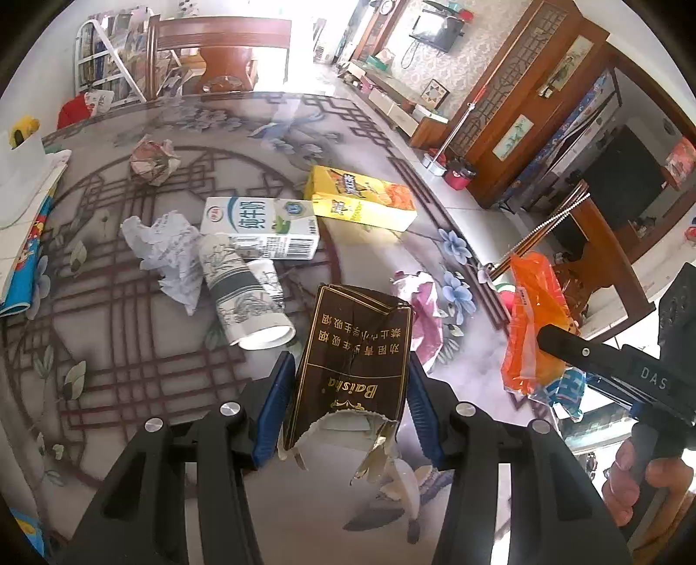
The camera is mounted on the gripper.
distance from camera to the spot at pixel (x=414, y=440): 21.3 cm.
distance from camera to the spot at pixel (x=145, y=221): 22.4 cm.
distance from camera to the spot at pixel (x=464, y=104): 182.3 cm.
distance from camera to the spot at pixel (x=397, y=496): 18.2 cm.
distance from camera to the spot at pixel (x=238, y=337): 17.1 cm.
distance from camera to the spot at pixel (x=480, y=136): 186.7 cm.
